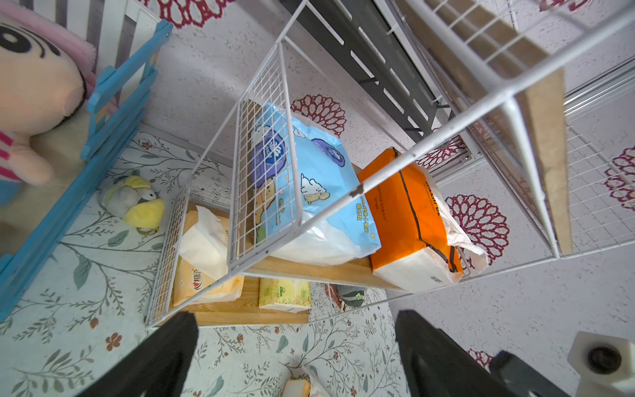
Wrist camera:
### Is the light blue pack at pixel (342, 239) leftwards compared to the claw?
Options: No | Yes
No

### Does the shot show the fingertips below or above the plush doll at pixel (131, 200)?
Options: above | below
below

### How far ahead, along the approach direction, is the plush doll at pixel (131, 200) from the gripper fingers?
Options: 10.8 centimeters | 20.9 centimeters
20.9 centimeters

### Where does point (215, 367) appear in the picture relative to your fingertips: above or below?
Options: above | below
below

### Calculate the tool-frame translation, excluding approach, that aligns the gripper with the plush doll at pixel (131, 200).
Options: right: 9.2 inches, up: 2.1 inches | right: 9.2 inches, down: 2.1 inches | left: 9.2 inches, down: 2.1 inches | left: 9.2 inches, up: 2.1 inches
left: 9.2 inches, down: 2.1 inches

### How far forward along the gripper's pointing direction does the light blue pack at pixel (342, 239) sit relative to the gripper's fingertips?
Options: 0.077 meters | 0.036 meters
0.077 meters

